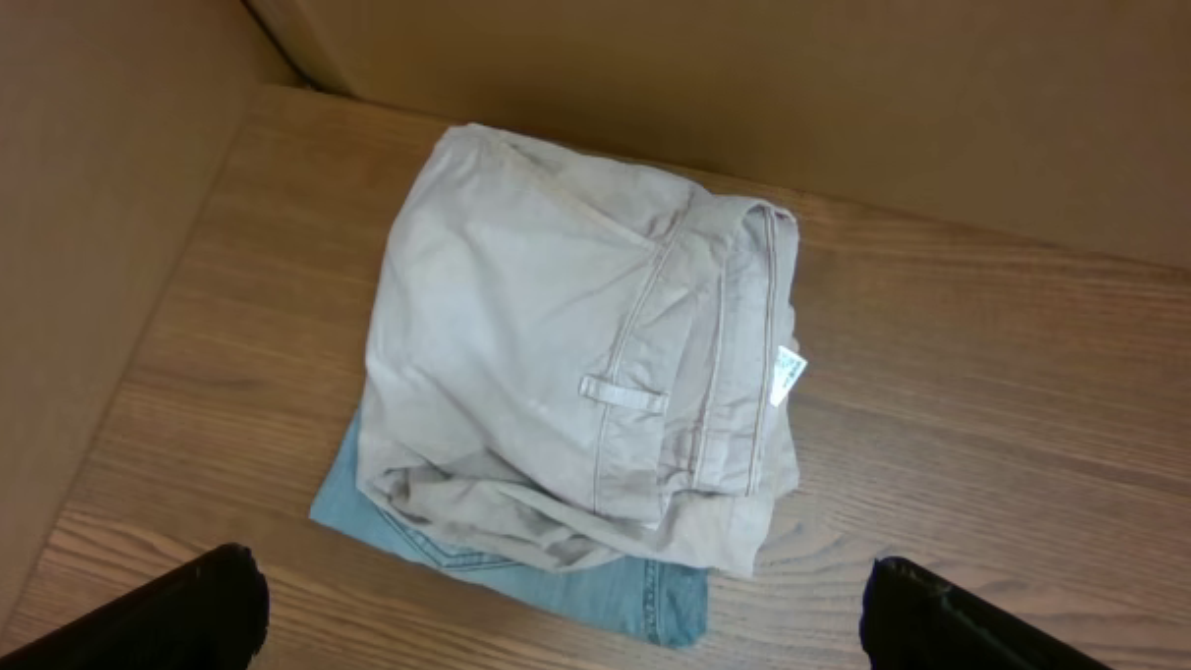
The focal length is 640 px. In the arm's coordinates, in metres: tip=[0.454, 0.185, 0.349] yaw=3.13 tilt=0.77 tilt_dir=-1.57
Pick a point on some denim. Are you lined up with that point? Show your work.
Denim: pixel (637, 598)
Going straight down, the gripper lands at: (568, 569)
Offset right in the picture ≈ 0.042 m
Offset up in the picture ≈ -0.018 m
Picture right, in the arm's axes = (cos(yaw), sin(yaw)) = (cos(3.13), sin(3.13)) = (-1.000, 0.012)
Picture up, in the arm's axes = (-sin(yaw), cos(yaw)) = (-0.012, -1.000)
Move = offset right * picture right + offset up * picture up = 0.042 * (-1.000, 0.012) + (-0.018) * (-0.012, -1.000) = (-0.042, 0.019) m
New position = tip + move = (0.454, 0.185) + (-0.042, 0.019) = (0.412, 0.204) m
Length of the move = sqrt((-0.042)^2 + 0.019^2) = 0.046 m
Lined up (within 0.02 m)? 0.046 >= 0.02, so no
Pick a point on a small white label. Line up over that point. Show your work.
Small white label: pixel (791, 362)
Going straight down, the gripper lands at: (568, 569)
Offset right in the picture ≈ 0.145 m
Offset up in the picture ≈ 0.129 m
Picture right, in the arm's axes = (cos(yaw), sin(yaw)) = (cos(3.13), sin(3.13)) = (-1.000, 0.012)
Picture up, in the arm's axes = (-sin(yaw), cos(yaw)) = (-0.012, -1.000)
Move = offset right * picture right + offset up * picture up = 0.145 * (-1.000, 0.012) + 0.129 * (-0.012, -1.000) = (-0.147, -0.127) m
New position = tip + move = (0.454, 0.185) + (-0.147, -0.127) = (0.307, 0.058) m
Length of the move = sqrt((-0.147)^2 + (-0.127)^2) = 0.194 m
Lined up before the move (within 0.02 m)? 0.194 >= 0.02, so no
